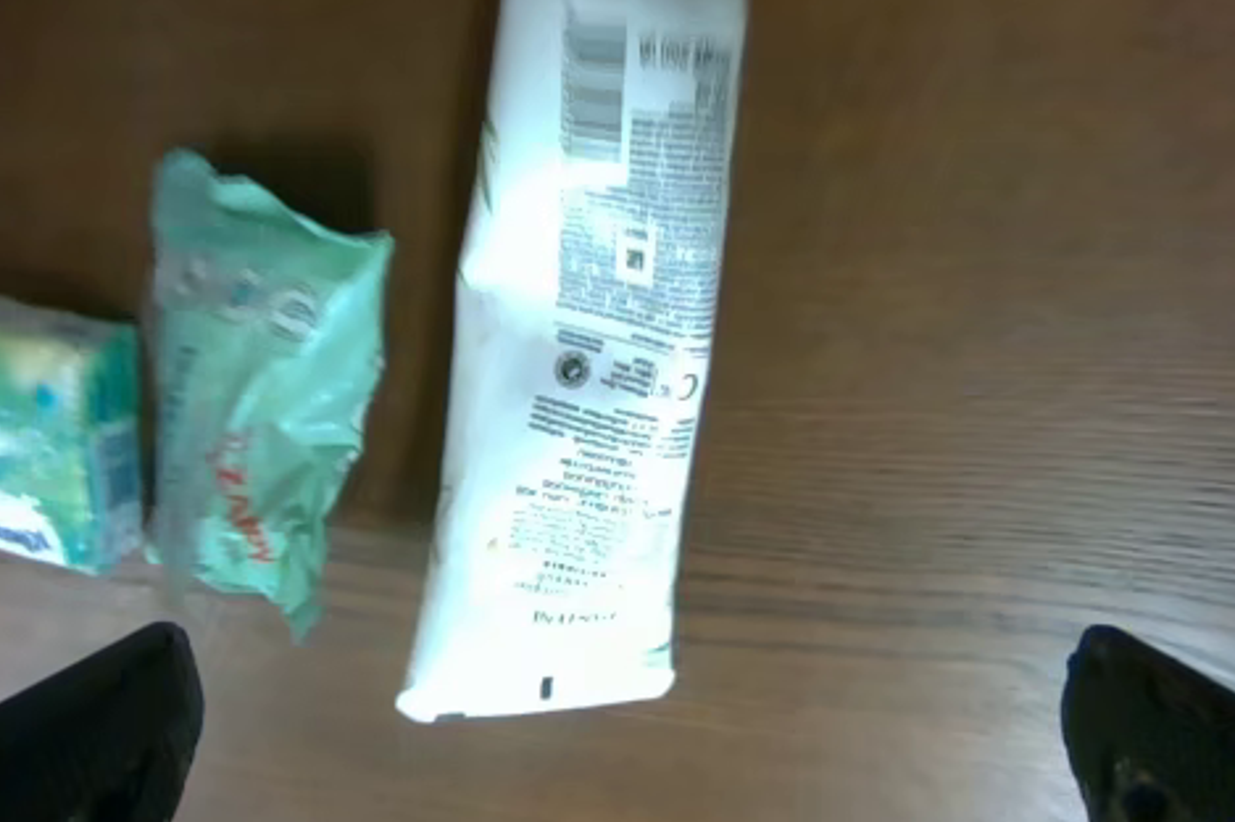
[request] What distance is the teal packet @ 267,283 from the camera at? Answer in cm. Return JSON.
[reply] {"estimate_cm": 20.6}
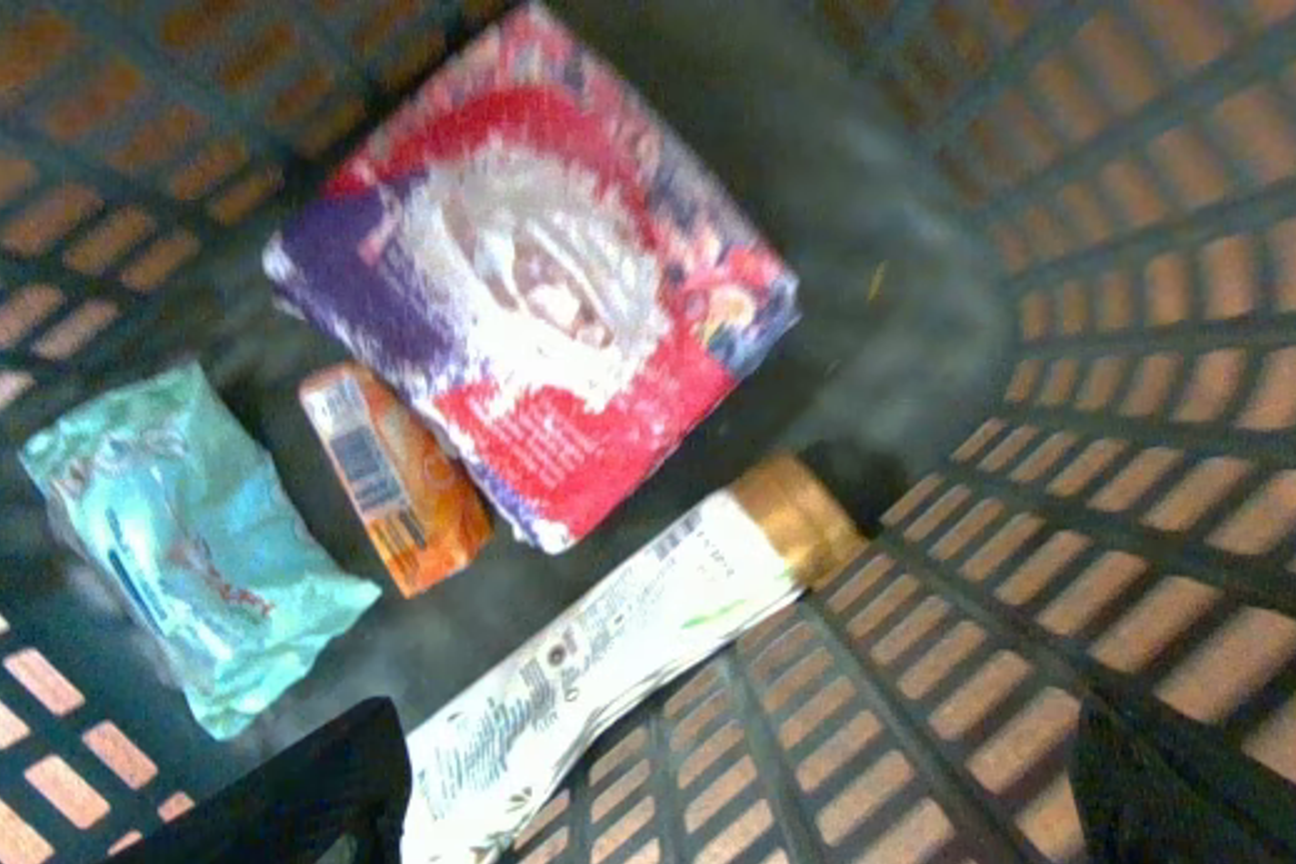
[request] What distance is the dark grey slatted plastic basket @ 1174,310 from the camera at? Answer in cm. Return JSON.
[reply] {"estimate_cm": 23.6}
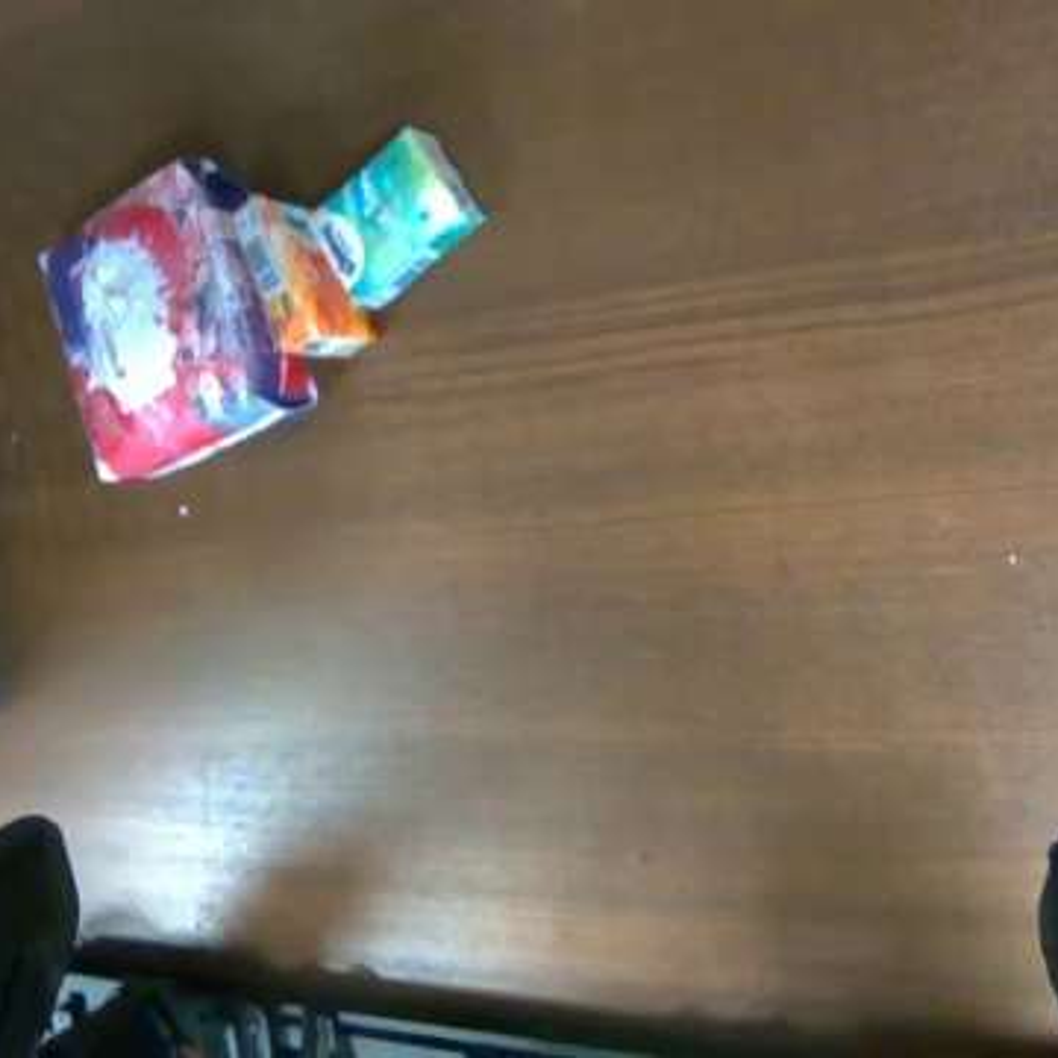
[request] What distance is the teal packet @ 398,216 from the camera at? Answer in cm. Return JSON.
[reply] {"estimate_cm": 45.2}
